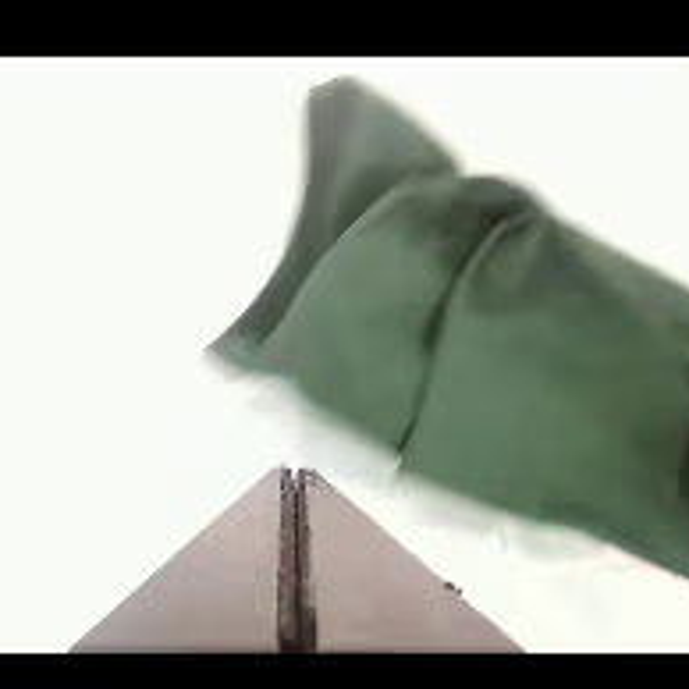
Comparing the spot at column 1, row 349 and the spot at column 570, row 200, the smaller distance from the camera belongs to the spot at column 1, row 349.
Comparing the spot at column 403, row 79 and the spot at column 83, row 435, the smaller distance from the camera belongs to the spot at column 83, row 435.
The scene depth at the spot at column 94, row 115 is 37.8 centimetres.
The spot at column 193, row 395 appears at a camera distance of 38.9 centimetres.
The distance between the lens and the spot at column 118, row 374 is 37.6 centimetres.
As the crow flies, the spot at column 118, row 374 to the spot at column 1, row 349 is 5.0 centimetres.
